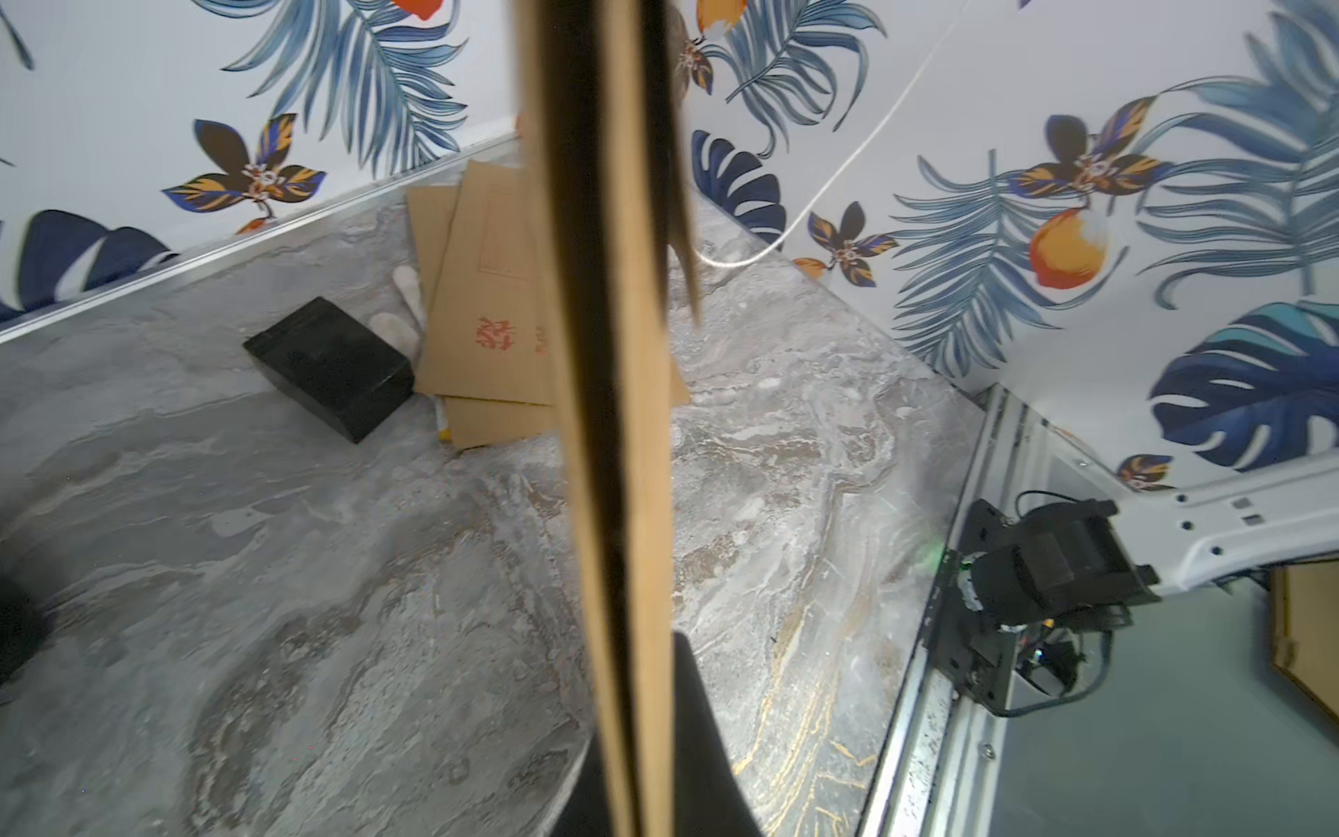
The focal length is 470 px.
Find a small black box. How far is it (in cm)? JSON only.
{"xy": [318, 353], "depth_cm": 38.3}
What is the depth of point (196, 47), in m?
0.360
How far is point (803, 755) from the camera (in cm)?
36.0
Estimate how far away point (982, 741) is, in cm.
39.8
